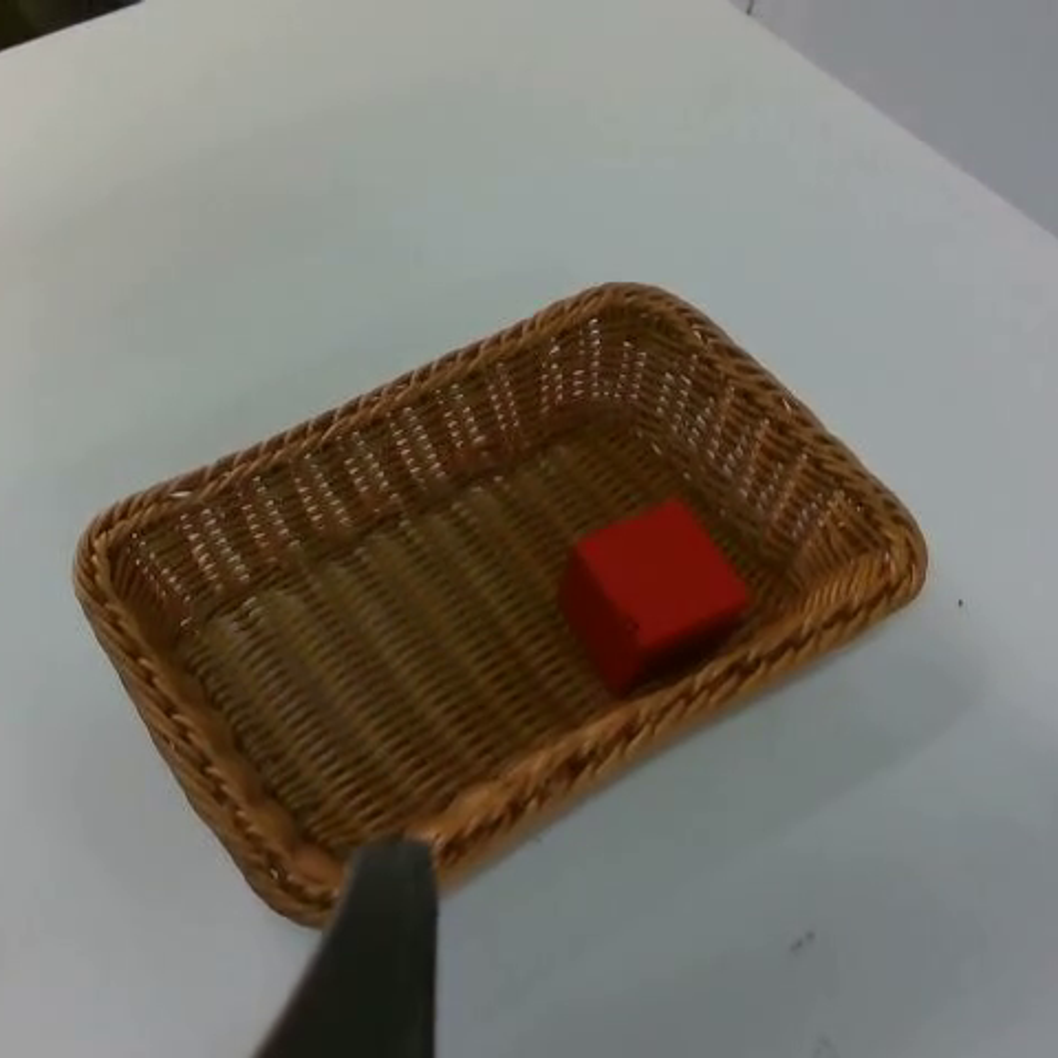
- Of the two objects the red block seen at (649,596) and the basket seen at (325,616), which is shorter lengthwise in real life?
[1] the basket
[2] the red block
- [2] the red block
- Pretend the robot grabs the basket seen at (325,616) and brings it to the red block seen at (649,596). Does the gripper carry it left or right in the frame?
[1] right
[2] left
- [1] right
